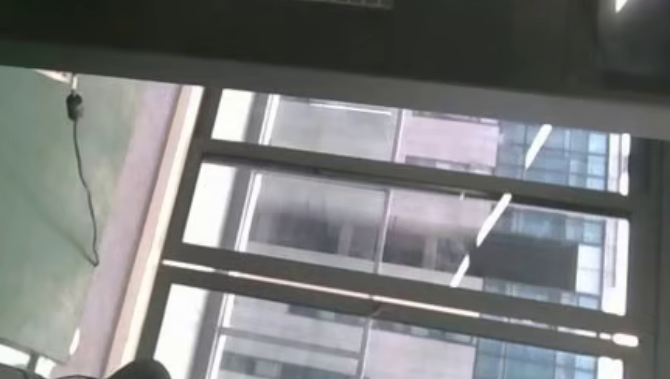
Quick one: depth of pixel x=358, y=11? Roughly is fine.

About 43 centimeters from the camera.

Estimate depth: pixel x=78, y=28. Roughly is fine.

It's roughly 43 centimeters from the lens.

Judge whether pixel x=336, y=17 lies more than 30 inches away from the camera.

nope

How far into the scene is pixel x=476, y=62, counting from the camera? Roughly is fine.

The depth is 42 centimeters.

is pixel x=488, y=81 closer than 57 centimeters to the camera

yep

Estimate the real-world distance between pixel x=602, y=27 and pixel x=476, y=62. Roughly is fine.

The distance is about 8 centimeters.

